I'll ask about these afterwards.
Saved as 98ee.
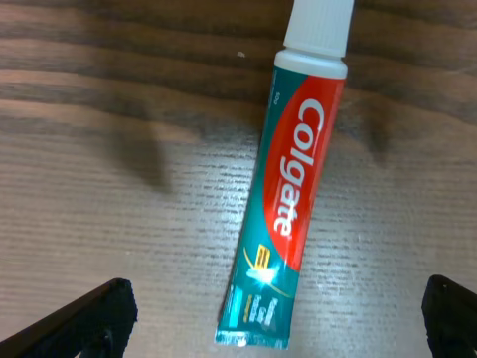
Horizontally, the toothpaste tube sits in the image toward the right.
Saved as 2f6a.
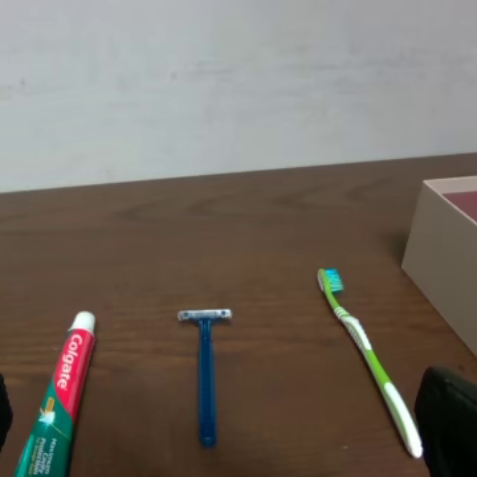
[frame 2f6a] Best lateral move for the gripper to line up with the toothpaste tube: left.
